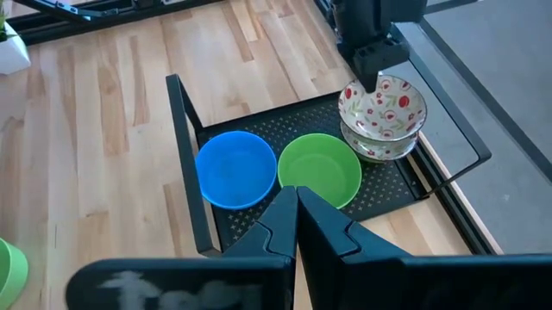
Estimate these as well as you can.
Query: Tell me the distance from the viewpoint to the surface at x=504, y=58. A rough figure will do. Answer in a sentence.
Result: The surface at x=504, y=58 sits about 169 centimetres away.
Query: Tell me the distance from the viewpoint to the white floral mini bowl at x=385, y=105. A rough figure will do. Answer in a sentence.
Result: The white floral mini bowl at x=385, y=105 sits about 44 centimetres away.
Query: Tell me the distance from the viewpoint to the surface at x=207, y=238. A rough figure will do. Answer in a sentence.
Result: The surface at x=207, y=238 sits about 27 centimetres away.
